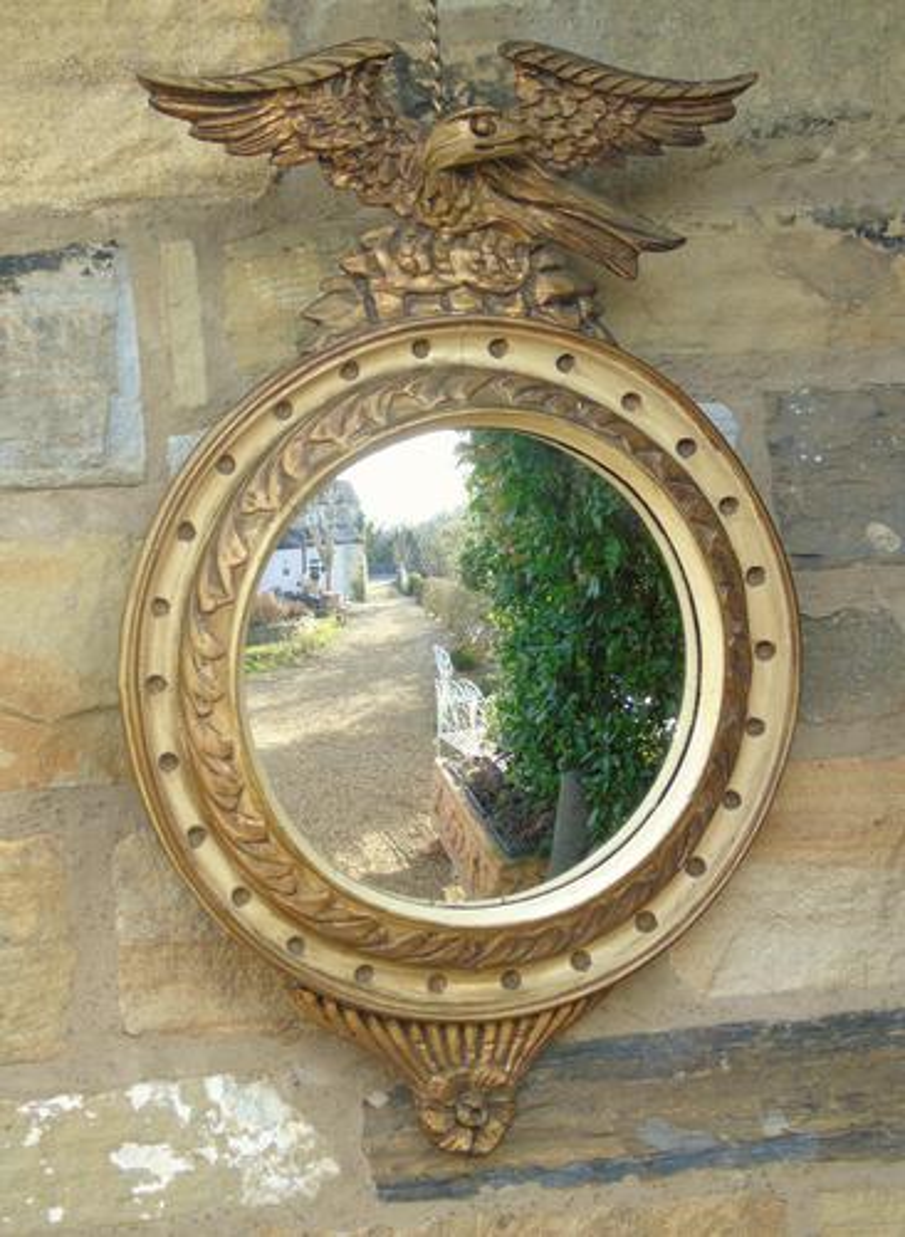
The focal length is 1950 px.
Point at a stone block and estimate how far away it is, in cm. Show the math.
Location: (184, 956)
Opposite edges: (114, 854), (246, 1030)
Apparent size = √((246 - 114)² + (1030 - 854)²) = 220 px
Actual size ≈ 14.7 cm
Depth = focal length × actual size / apparent size = 1950 × 14.7 / 220 = 130.3 cm
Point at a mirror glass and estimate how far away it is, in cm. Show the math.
Location: (463, 666)
Opposite edges: (414, 894), (518, 434)
Apparent size = √((518 - 414)² + (894 - 434)²) = 472 px
Actual size ≈ 31.3 cm
Depth = focal length × actual size / apparent size = 1950 × 31.3 / 472 = 129.3 cm
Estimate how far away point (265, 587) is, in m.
1.259
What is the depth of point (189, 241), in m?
1.299
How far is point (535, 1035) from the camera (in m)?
1.312
